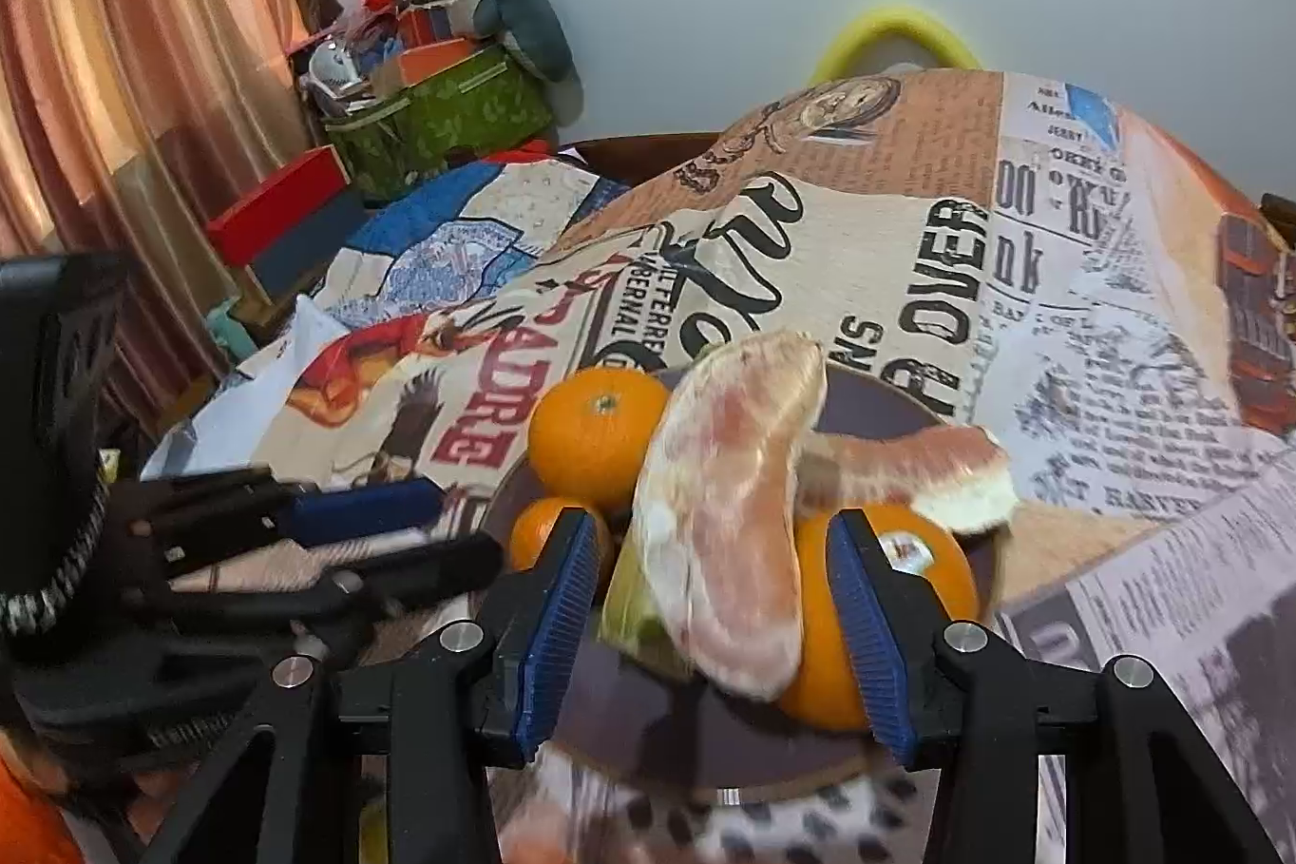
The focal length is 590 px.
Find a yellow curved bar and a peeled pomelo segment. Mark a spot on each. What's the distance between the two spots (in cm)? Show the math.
Yellow curved bar: pixel (891, 21), depth ~ 105.0 cm
Peeled pomelo segment: pixel (712, 523), depth ~ 14.5 cm
Difference in the image plane ~ 90.4 cm
Depth difference = 105.0 - 14.5 = 90.5 cm
Straight-line distance = sqrt(difference in the image plane**2 + depth difference**2) = sqrt(90.4**2 + 90.5**2) = 127.9 cm
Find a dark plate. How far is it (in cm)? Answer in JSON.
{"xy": [654, 733], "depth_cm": 15.8}
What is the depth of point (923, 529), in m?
0.146
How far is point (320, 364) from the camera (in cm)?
35.9
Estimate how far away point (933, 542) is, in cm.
14.2
